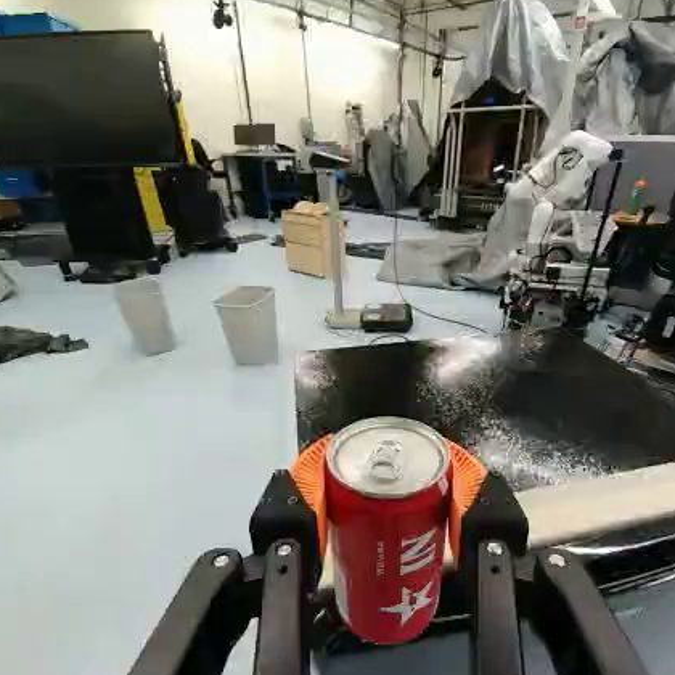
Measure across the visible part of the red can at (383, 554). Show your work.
True span ≈ 11.4 cm
Endpoints: (379, 641), (390, 418)
Span in the image = √((390 − 379)² + (641 − 418)²) = 223 px
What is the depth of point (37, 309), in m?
2.987
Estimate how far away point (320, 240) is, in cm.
350.6
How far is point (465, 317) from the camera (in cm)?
287.8
